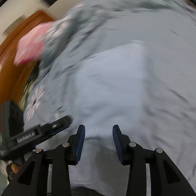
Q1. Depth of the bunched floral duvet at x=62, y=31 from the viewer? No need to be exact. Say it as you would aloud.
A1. Three hundred forty-one millimetres.

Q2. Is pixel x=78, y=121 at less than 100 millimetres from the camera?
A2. No.

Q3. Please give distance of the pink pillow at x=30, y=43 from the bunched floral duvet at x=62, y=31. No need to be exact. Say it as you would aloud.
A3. Two hundred sixty-seven millimetres.

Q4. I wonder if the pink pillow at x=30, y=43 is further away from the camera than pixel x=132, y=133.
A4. Yes.

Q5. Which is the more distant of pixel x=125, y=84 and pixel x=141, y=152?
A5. Pixel x=125, y=84.

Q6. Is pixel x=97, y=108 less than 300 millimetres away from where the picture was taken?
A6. Yes.

